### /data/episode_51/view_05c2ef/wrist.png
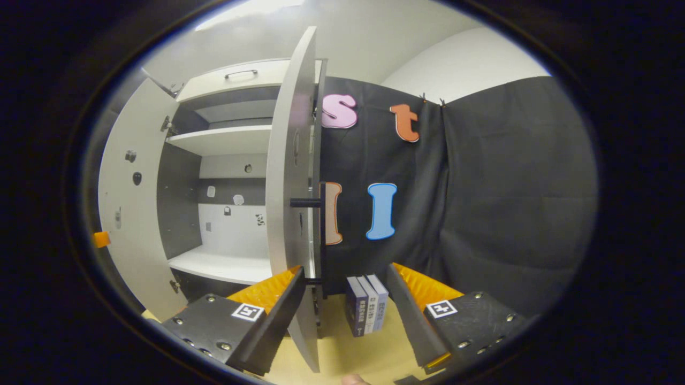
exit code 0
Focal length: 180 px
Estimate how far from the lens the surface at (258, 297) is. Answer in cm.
8.6 cm.
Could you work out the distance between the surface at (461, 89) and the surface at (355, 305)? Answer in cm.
146.0 cm.
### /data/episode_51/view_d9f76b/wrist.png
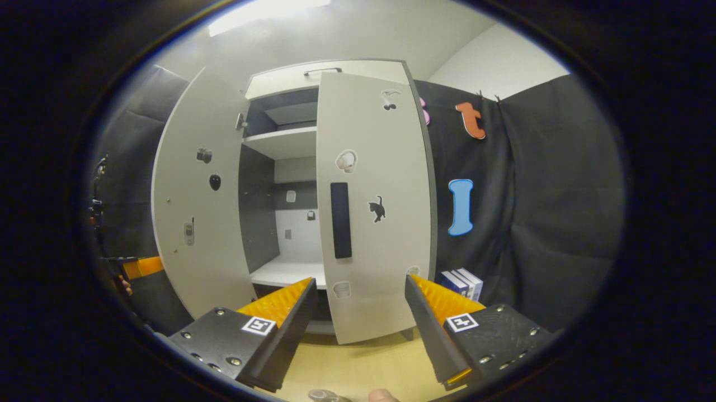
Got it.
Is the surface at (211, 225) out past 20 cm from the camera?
Yep.
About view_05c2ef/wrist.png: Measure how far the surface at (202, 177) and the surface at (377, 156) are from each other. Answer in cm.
81.7 cm.
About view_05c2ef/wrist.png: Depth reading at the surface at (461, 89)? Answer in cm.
72.0 cm.
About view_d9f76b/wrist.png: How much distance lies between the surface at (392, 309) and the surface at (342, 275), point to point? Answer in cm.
18.2 cm.
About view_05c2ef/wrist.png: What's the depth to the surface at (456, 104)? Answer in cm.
76.2 cm.
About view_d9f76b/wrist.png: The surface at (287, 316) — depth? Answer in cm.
8.3 cm.
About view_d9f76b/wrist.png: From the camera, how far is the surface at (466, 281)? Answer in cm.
48.4 cm.
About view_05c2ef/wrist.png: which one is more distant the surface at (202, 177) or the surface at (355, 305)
The surface at (202, 177).
